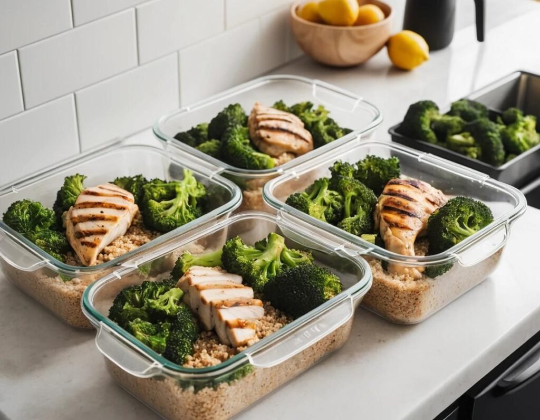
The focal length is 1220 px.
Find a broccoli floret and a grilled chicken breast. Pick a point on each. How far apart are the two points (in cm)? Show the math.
Broccoli floret: at (260, 259), depth ≈ 94.5 cm
Grilled chicken breast: at (406, 217), depth ≈ 98.2 cm
Gap in the image plane ≈ 12.2 cm
Depth gap = 98.2 − 94.5 = 3.7 cm
Total distance = √(gap in the image plane² + depth gap²) = √(12.2² + 3.7²) = 12.7 cm
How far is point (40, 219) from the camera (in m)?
0.990
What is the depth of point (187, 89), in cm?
128.0
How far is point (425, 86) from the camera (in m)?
1.381
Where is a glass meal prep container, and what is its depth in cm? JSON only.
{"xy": [463, 256], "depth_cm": 95.8}
